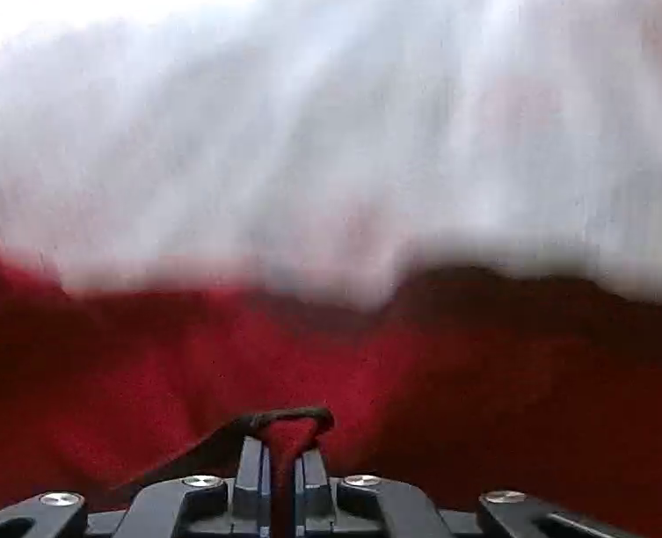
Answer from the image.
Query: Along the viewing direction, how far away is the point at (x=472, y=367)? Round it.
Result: roughly 19 cm
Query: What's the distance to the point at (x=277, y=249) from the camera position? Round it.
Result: roughly 28 cm
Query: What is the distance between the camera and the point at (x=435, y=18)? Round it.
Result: roughly 45 cm
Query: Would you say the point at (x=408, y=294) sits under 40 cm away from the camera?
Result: yep
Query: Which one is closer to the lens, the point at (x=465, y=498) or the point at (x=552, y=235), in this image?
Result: the point at (x=465, y=498)
